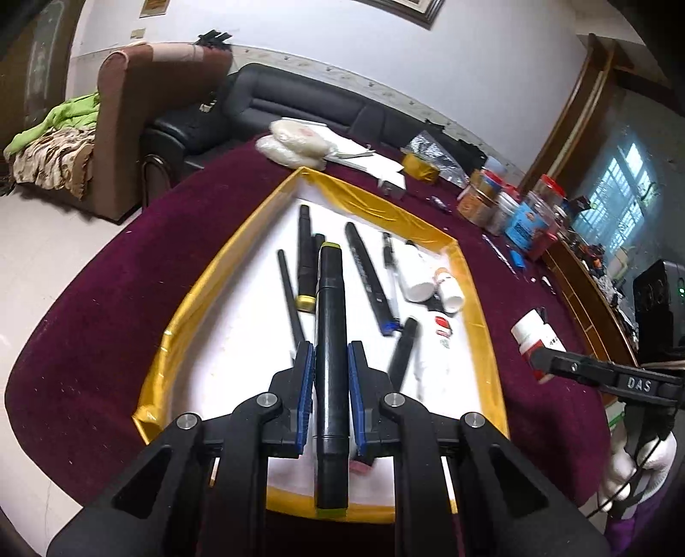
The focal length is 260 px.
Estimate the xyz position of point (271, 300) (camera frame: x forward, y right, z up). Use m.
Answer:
(0.197, -0.044, -0.014)

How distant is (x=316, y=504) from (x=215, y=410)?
80mm

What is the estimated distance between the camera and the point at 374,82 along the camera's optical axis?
4.345ft

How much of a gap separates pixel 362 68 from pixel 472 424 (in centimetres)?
185.1

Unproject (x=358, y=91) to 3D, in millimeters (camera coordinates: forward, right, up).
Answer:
(1375, 185, 1231)

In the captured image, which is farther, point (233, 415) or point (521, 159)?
point (521, 159)

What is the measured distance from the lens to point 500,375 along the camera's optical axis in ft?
0.786

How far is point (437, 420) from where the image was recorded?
0.070 meters

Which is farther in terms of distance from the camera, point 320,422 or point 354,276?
point 354,276

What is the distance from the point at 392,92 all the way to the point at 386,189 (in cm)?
143.2

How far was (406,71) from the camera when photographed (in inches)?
48.77

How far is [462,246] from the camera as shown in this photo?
17.03 inches

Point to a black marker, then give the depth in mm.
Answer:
(330,334), 118 mm

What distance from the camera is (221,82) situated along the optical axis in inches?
46.84

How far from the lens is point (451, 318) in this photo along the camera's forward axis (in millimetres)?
260

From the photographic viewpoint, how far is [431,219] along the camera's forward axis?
0.457 meters

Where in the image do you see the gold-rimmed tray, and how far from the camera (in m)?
(206, 283), 0.139 m

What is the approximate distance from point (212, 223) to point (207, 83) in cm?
151.9
